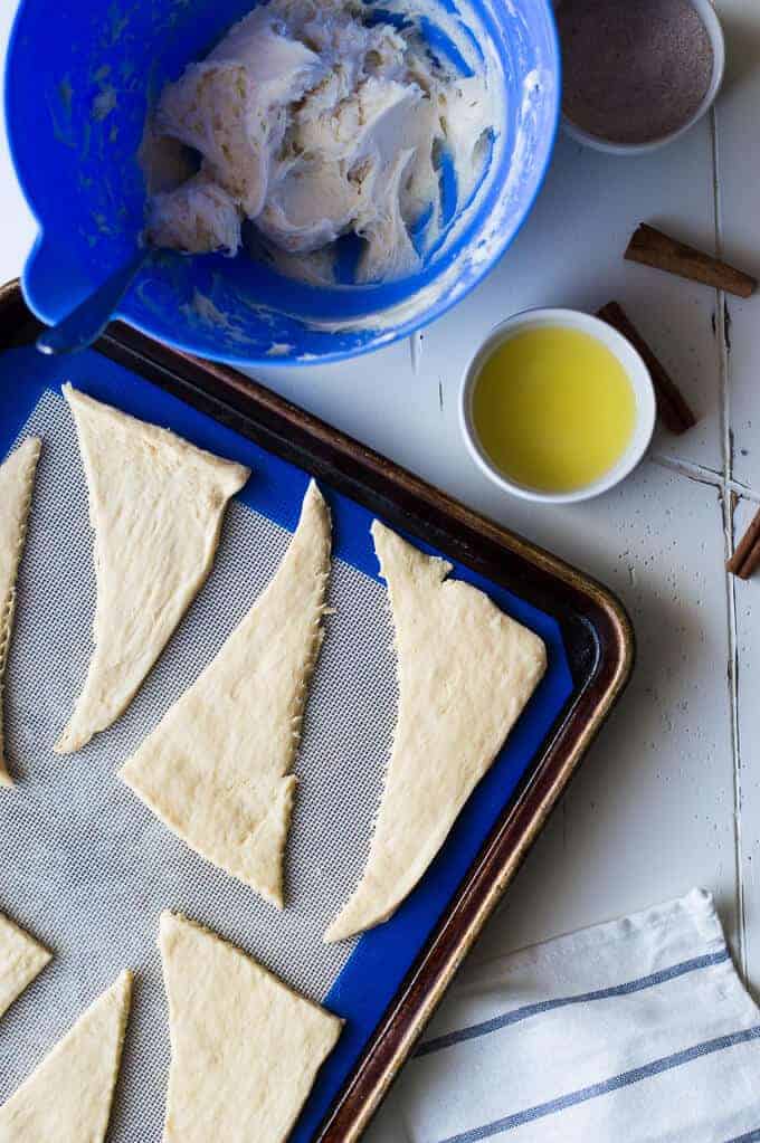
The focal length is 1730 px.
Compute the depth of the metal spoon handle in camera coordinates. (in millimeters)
663
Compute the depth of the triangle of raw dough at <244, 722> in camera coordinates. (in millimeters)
785
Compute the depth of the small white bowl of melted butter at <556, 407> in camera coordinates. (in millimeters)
789
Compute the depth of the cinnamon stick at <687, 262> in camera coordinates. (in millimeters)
792
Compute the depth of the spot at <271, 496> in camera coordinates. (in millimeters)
796
